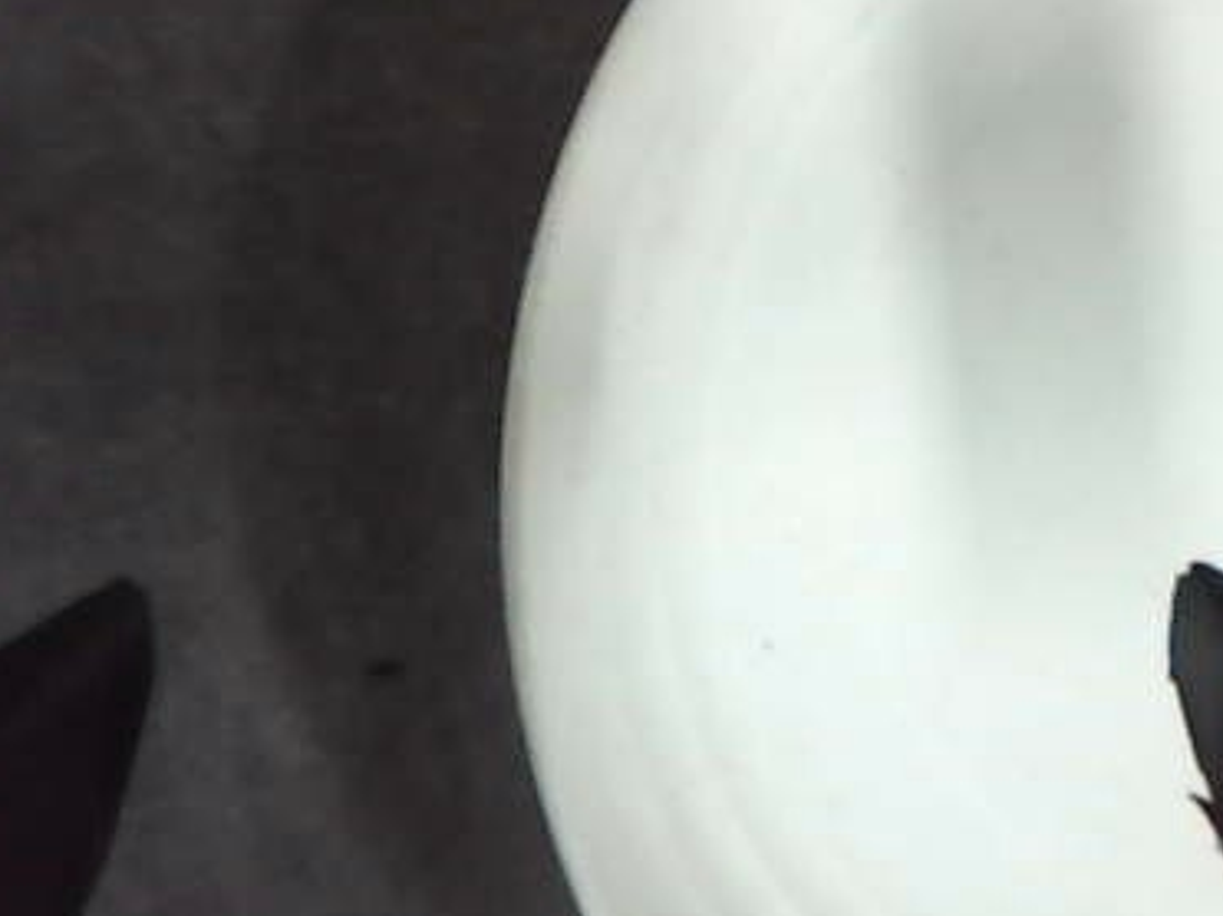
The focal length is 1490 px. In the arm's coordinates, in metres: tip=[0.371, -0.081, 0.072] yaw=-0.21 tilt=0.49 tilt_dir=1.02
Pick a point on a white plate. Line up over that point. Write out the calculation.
White plate: pixel (1138, 140)
Going straight down, the gripper lands at: (623, 572)
Gap right in the picture ≈ 0.067 m
Gap up in the picture ≈ 0.049 m
Picture right, in the arm's axes = (cos(yaw), sin(yaw)) = (cos(-0.21), sin(-0.21)) = (0.978, -0.208)
Picture up, in the arm's axes = (-sin(yaw), cos(yaw)) = (0.208, 0.978)
Move = gap right * picture right + gap up * picture up = 0.067 * (0.978, -0.208) + 0.049 * (0.208, 0.978) = (0.076, 0.034) m
Goal = tip + move = (0.371, -0.081) + (0.076, 0.034) = (0.447, -0.047) m
Distance to move = sqrt(0.076^2 + 0.034^2) = 0.083 m
Lined up to begin with (within 0.02 m)? 0.083 >= 0.02, so no
